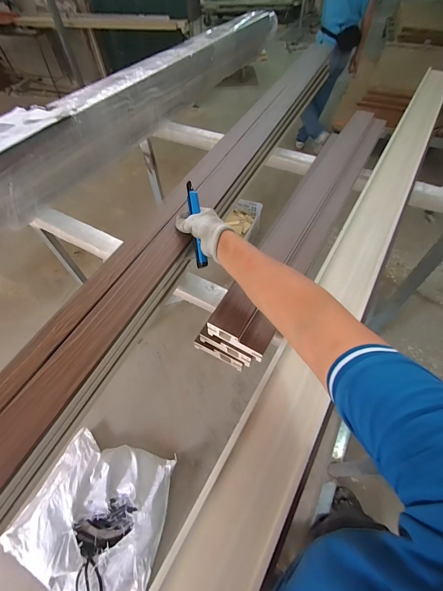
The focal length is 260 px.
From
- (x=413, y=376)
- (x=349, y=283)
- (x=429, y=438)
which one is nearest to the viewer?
(x=429, y=438)

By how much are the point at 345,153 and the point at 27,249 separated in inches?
79.36

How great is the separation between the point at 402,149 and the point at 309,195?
0.44 metres

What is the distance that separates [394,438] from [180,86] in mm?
1324

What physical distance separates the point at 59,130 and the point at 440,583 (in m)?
0.96

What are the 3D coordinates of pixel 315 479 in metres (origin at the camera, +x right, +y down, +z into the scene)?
(0.396, 0.770, 1.110)

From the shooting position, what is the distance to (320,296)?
316 millimetres

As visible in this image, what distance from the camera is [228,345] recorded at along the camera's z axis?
0.44m

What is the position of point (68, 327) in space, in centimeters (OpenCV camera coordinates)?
(-22.6, 4.8, 39.1)

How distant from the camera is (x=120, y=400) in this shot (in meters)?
1.39

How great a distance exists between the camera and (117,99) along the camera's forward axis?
2.656ft

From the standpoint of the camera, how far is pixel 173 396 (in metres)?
1.43

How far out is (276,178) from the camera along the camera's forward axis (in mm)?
2040

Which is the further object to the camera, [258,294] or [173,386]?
[173,386]

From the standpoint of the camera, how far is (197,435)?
1.32m

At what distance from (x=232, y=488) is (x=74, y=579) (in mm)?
1166

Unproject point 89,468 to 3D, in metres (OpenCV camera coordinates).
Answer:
(-0.573, 0.751, 1.151)

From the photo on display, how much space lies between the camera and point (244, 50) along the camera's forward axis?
1431mm

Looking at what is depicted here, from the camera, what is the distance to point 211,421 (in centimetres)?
134.9

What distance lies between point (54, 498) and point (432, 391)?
147.4cm

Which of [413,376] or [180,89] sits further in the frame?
[180,89]

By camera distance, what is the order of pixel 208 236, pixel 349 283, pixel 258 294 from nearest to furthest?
1. pixel 258 294
2. pixel 208 236
3. pixel 349 283

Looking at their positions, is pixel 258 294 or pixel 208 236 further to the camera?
pixel 208 236
